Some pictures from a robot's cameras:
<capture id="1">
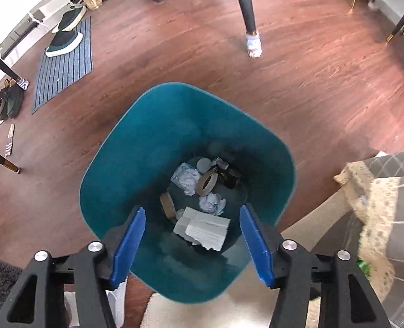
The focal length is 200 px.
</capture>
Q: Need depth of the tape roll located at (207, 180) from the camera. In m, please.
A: 0.438m
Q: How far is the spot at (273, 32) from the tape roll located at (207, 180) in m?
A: 0.605m
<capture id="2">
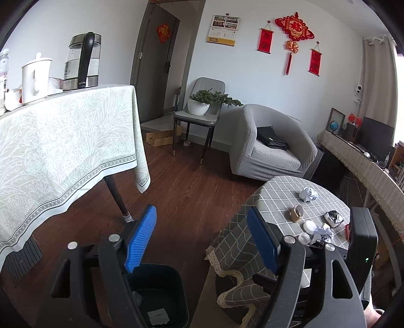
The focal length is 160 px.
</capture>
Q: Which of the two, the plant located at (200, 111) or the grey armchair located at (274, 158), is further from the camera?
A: the plant
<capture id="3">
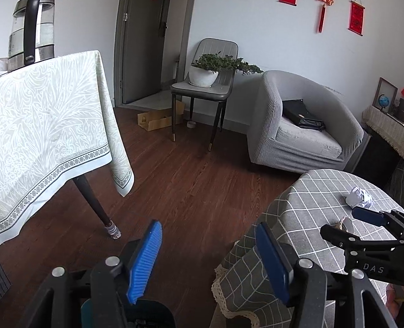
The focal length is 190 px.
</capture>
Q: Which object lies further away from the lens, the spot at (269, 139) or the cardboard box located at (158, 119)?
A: the cardboard box located at (158, 119)
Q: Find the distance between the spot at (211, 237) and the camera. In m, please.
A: 0.820m
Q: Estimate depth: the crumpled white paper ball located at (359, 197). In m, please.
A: 0.287m
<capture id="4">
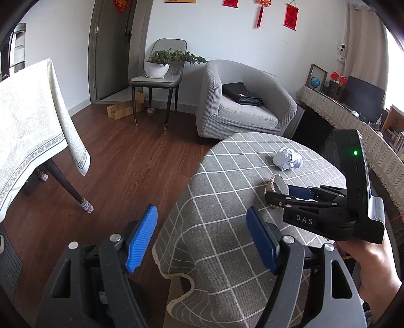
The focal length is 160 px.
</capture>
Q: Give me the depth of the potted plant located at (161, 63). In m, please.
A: 1.006m
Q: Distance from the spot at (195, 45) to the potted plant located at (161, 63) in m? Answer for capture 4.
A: 0.480m
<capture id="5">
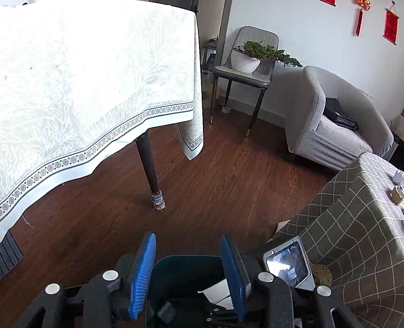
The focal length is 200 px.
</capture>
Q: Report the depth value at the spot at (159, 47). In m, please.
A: 0.354m
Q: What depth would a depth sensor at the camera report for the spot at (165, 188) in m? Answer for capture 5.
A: 0.919m
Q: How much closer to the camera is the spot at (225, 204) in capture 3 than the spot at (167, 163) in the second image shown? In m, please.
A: 0.436m
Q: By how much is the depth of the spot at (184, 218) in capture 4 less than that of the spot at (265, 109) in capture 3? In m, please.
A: 0.804m
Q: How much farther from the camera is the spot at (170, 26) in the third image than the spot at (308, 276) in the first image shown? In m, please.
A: 2.148m
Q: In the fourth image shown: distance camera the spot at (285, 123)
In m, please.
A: 1.026m
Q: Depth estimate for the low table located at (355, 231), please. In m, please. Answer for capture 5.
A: 0.275m
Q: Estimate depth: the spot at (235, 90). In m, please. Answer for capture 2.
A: 1.542m
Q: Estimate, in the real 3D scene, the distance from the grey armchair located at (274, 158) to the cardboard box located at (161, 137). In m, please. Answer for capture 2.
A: 1.256m
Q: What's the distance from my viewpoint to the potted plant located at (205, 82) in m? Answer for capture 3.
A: 1.333m
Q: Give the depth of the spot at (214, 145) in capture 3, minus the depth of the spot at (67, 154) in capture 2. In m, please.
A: 1.251m
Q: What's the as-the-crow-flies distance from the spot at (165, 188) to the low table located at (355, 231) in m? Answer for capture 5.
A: 0.785m
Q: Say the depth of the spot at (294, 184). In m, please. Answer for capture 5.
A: 1.119m
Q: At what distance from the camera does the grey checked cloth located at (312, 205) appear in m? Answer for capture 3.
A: 0.300m
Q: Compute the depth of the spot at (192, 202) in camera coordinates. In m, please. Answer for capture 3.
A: 0.985m
